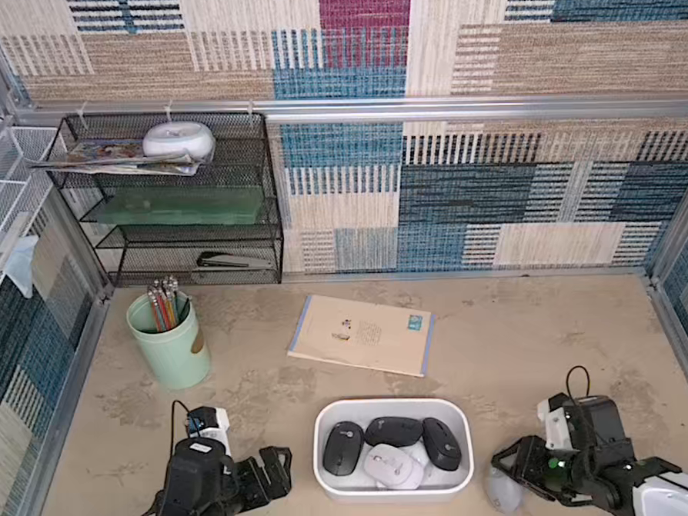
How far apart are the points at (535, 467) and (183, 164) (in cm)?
64.6
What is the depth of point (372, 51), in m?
0.897
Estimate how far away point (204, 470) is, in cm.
64.1
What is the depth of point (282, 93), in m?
0.954
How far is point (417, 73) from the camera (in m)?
0.931
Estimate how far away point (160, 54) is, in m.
0.892
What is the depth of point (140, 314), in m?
1.005
